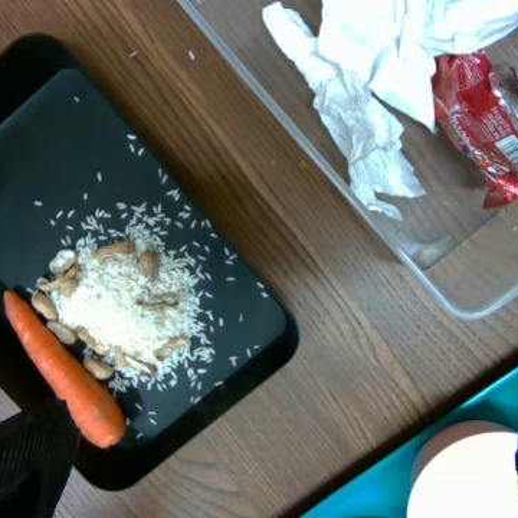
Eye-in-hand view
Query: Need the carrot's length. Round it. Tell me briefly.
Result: Somewhere around 13 centimetres.
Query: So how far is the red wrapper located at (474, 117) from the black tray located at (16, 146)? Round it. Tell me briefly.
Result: Around 32 centimetres, point to point.
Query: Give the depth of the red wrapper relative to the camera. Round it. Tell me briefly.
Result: The camera is 31 centimetres from the red wrapper.
